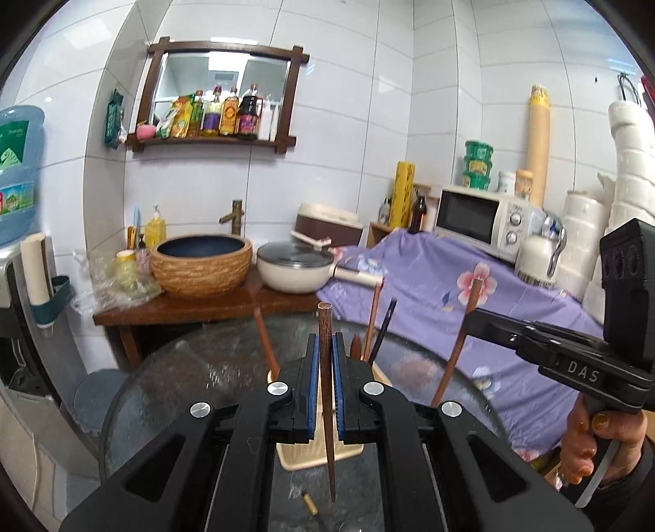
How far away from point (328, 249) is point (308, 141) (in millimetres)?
547

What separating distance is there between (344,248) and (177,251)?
0.691 metres

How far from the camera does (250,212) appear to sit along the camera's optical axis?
1.102 metres

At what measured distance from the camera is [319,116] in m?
1.062

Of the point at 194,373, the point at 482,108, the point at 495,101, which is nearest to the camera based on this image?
the point at 194,373

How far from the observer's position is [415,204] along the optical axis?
112.5 cm

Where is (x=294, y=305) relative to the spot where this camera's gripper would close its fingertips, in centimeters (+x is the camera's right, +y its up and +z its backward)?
(-10.7, -6.5, -68.8)

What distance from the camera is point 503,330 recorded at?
12.9 centimetres

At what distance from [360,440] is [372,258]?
969 mm

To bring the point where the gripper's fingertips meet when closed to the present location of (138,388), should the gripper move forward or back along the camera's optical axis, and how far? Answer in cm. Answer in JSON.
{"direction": "forward", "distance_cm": 23.1}

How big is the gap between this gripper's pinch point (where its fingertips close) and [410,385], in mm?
459

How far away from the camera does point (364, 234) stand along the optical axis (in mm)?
1423

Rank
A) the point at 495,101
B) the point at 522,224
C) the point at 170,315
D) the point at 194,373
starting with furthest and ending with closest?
the point at 495,101 > the point at 522,224 > the point at 170,315 > the point at 194,373

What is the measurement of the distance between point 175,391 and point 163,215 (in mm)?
840

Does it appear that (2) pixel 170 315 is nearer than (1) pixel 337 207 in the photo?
Yes

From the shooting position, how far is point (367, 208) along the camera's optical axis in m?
1.369

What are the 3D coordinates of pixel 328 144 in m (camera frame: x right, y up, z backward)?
(0.007, 0.655, -1.140)

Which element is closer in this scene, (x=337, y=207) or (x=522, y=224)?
(x=522, y=224)

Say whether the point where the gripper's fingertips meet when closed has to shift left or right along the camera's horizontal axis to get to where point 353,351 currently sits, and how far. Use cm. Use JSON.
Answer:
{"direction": "right", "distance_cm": 3.5}

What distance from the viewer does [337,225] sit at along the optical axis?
1.040 m

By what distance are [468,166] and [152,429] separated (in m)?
1.382

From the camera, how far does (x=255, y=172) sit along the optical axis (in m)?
1.044

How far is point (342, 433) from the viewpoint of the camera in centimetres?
6.5

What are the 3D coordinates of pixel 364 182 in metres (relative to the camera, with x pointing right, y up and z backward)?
(0.204, 0.506, -1.301)

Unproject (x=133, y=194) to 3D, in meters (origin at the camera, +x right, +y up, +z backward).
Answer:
(-0.852, 0.354, -0.818)

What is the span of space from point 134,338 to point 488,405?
1020 mm

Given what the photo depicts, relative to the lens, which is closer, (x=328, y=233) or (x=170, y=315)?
(x=170, y=315)
